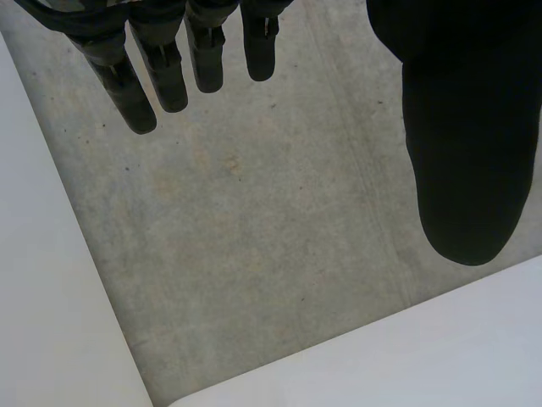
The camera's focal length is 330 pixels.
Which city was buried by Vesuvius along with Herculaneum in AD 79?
Pompeii was buried along with Herculaneum when Vesuvius erupted.

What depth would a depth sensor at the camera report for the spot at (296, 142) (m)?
0.671 metres

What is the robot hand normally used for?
Gripping and handling objects.

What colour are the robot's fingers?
The robot's fingers are black.

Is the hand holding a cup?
No, it isn't.

